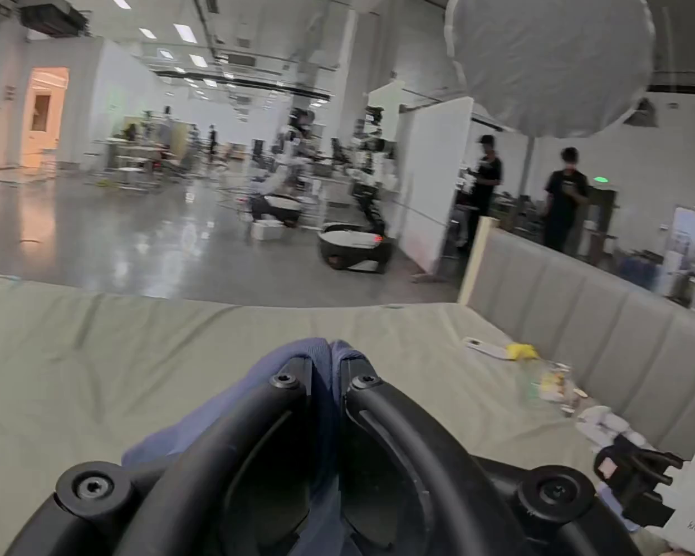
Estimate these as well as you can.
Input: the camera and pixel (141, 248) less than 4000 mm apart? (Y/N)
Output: Y
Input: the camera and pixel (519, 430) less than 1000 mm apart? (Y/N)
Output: Y
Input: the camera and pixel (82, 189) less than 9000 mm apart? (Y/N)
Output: Y
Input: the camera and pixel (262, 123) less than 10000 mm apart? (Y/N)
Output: Y
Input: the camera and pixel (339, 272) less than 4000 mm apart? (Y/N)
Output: Y
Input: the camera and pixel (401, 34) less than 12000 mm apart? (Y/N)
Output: Y
